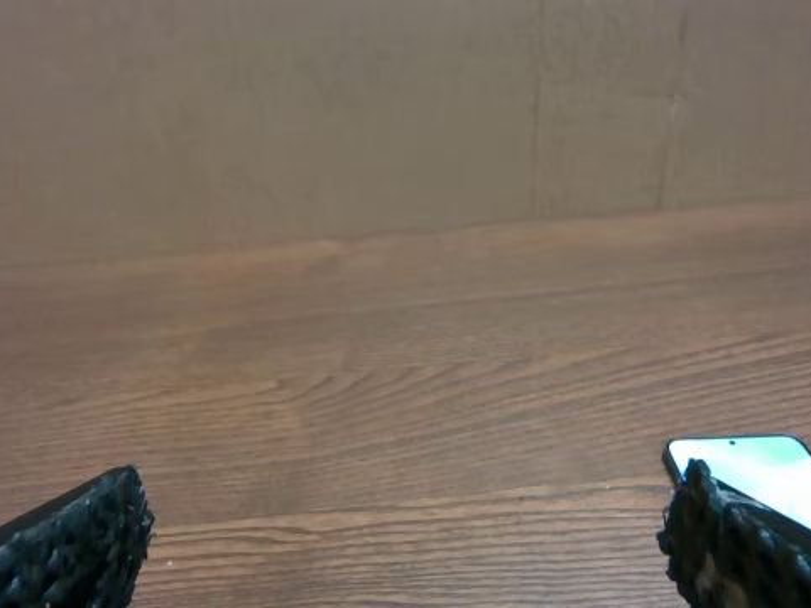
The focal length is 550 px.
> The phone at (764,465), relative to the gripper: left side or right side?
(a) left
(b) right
b
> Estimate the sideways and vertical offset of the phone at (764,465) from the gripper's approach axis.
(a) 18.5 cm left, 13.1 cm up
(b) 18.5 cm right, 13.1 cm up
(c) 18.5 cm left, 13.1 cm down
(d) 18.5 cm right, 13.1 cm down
d
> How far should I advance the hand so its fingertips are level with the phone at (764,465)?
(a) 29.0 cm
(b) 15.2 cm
b
